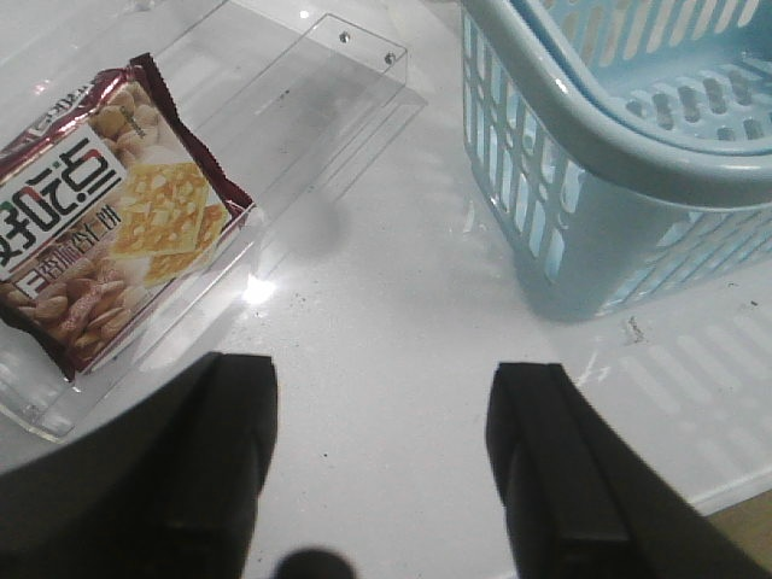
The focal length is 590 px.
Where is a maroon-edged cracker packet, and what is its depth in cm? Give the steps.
Position in the image: (118, 204)
Opposite edges: (26, 130), (169, 295)
Apparent size = sqrt((169 - 26)^2 + (295 - 130)^2) = 218 px
Physical size: about 11.7 cm
Distance = focal length * physical size / apparent size = 590 * 11.7 / 218 = 31.7 cm
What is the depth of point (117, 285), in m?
0.33
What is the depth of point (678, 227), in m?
0.26
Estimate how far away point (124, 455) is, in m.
0.08
